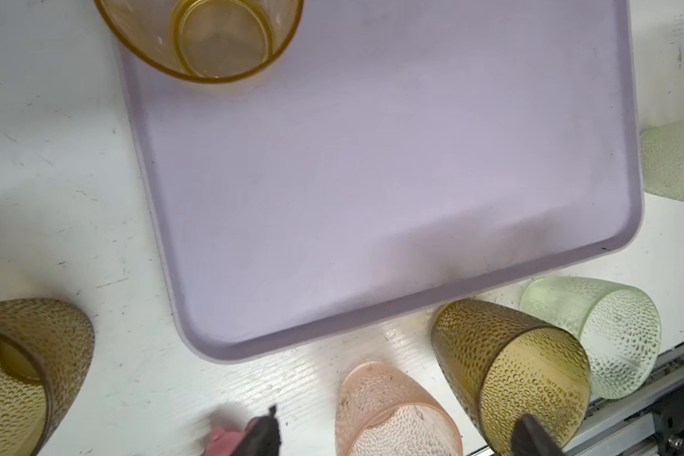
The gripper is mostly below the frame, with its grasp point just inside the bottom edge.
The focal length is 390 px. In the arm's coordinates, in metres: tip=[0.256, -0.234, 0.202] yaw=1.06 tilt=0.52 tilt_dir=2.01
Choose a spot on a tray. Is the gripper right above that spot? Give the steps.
Tray: at (412, 113)
Going straight down, the gripper lands at: (304, 275)
Offset right in the image ≈ 0.078 m
Offset up in the image ≈ 0.107 m
Image right, in the arm's axes = (cos(yaw), sin(yaw)) = (cos(1.06), sin(1.06)) = (0.489, 0.872)
Image up, in the arm's axes = (-sin(yaw), cos(yaw)) = (-0.872, 0.489)
Move = offset right · image right + offset up · image up = 0.078 · (0.489, 0.872) + 0.107 · (-0.872, 0.489) = (-0.055, 0.120) m
Target = tip + move = (0.256, -0.234) + (-0.055, 0.120) = (0.201, -0.114) m
Length of the move = √((-0.055)² + 0.120²) = 0.132 m
Lined up (within 0.02 m)? 0.132 ≥ 0.02, so no
